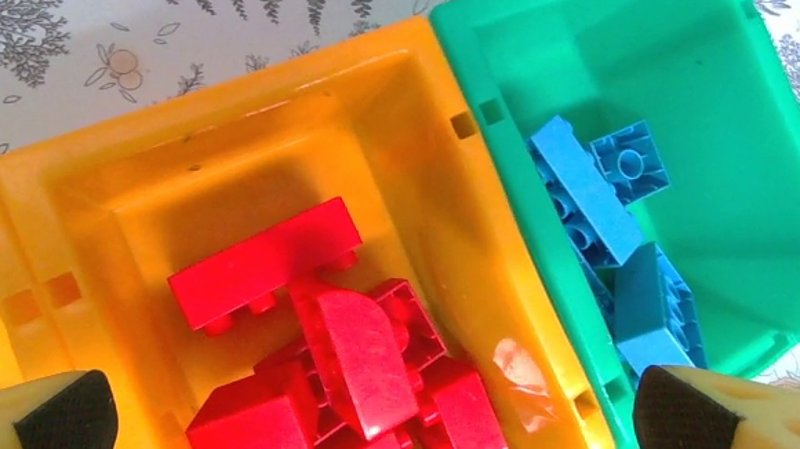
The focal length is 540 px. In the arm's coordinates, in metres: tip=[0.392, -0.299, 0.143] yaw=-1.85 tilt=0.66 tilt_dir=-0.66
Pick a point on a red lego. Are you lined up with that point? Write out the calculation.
Red lego: pixel (240, 276)
Going straight down, the gripper lands at: (303, 344)
Error right in the image ~ -0.018 m
Error up in the image ~ 0.021 m
Image right, in the arm's axes = (cos(yaw), sin(yaw)) = (cos(-1.85), sin(-1.85)) = (-0.276, -0.961)
Image up, in the arm's axes = (-sin(yaw), cos(yaw)) = (0.961, -0.276)
Move = error right * image right + error up * image up = -0.018 * (-0.276, -0.961) + 0.021 * (0.961, -0.276) = (0.025, 0.012) m
New position = tip + move = (0.392, -0.299) + (0.025, 0.012) = (0.417, -0.287) m
Distance to move = sqrt(0.025**2 + 0.012**2) = 0.028 m
Lined up (within 0.02 m)? 0.028 >= 0.02, so no
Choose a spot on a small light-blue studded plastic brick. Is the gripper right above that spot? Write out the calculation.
Small light-blue studded plastic brick: pixel (657, 321)
Going straight down, the gripper lands at: (303, 344)
Error right in the image ~ 0.126 m
Error up in the image ~ 0.003 m
Image right, in the arm's axes = (cos(yaw), sin(yaw)) = (cos(-1.85), sin(-1.85)) = (-0.276, -0.961)
Image up, in the arm's axes = (-sin(yaw), cos(yaw)) = (0.961, -0.276)
Move = error right * image right + error up * image up = 0.126 * (-0.276, -0.961) + 0.003 * (0.961, -0.276) = (-0.032, -0.122) m
New position = tip + move = (0.392, -0.299) + (-0.032, -0.122) = (0.360, -0.421) m
Distance to move = sqrt((-0.032)**2 + (-0.122)**2) = 0.126 m
Lined up (within 0.02 m)? 0.126 >= 0.02, so no
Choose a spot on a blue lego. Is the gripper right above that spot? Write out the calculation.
Blue lego: pixel (626, 154)
Going straight down, the gripper lands at: (303, 344)
Error right in the image ~ 0.145 m
Error up in the image ~ 0.072 m
Image right, in the arm's axes = (cos(yaw), sin(yaw)) = (cos(-1.85), sin(-1.85)) = (-0.276, -0.961)
Image up, in the arm's axes = (-sin(yaw), cos(yaw)) = (0.961, -0.276)
Move = error right * image right + error up * image up = 0.145 * (-0.276, -0.961) + 0.072 * (0.961, -0.276) = (0.029, -0.159) m
New position = tip + move = (0.392, -0.299) + (0.029, -0.159) = (0.421, -0.458) m
Distance to move = sqrt(0.029**2 + (-0.159)**2) = 0.162 m
Lined up (within 0.02 m)? 0.162 >= 0.02, so no
